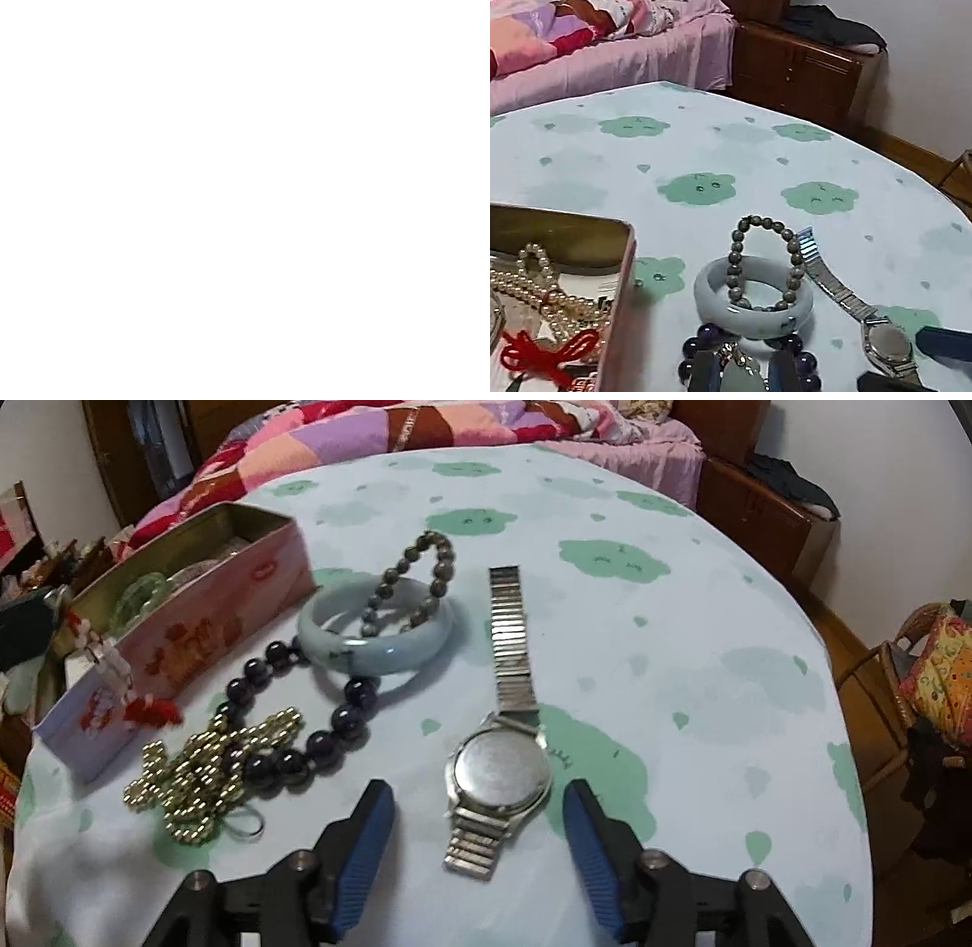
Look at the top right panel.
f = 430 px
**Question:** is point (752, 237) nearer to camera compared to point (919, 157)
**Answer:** yes

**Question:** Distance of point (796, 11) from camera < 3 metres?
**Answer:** yes

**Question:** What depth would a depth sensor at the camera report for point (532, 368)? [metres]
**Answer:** 0.19 metres, roughly.

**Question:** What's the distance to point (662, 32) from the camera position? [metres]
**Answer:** That's 1.39 metres.

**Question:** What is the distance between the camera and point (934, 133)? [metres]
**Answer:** That's 1.80 metres.

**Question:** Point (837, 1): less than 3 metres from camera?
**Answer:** yes

